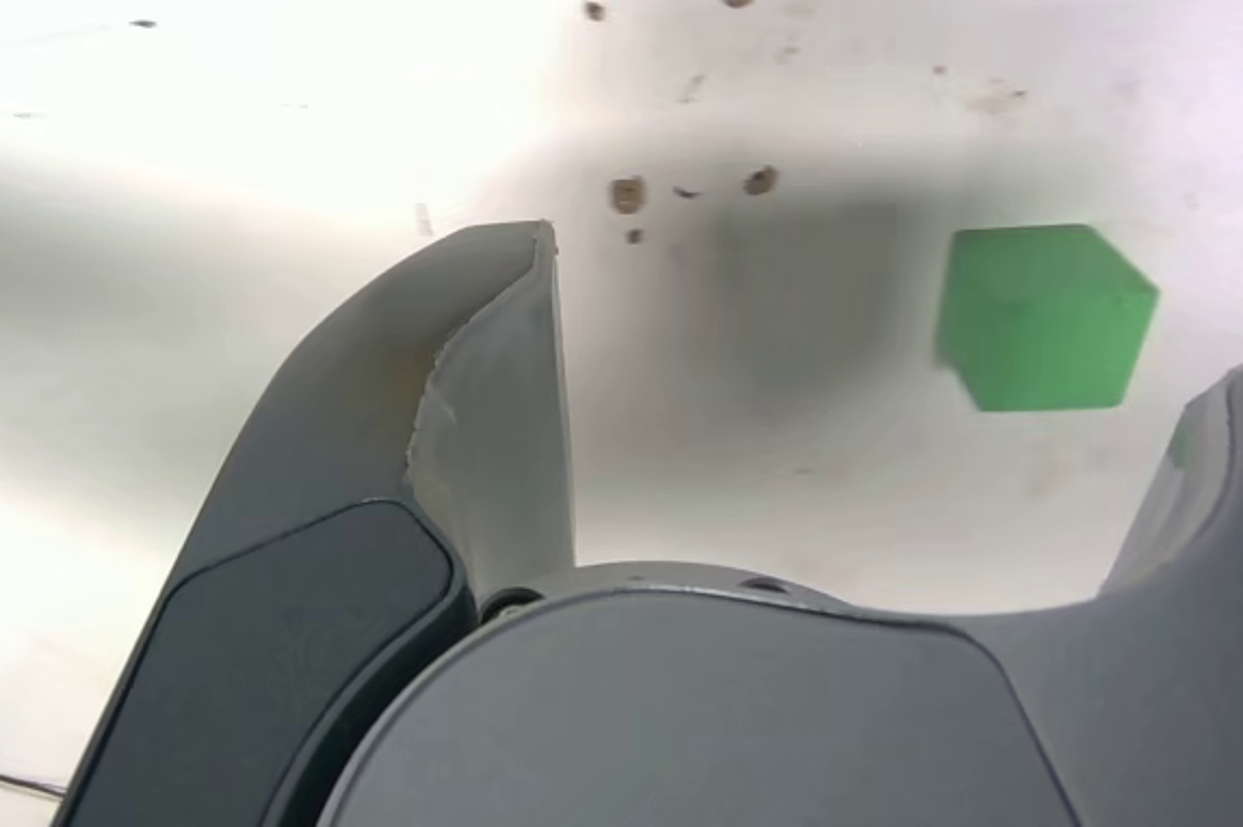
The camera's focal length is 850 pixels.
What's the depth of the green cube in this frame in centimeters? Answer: 22.6 cm
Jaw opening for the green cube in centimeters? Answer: 5.8 cm
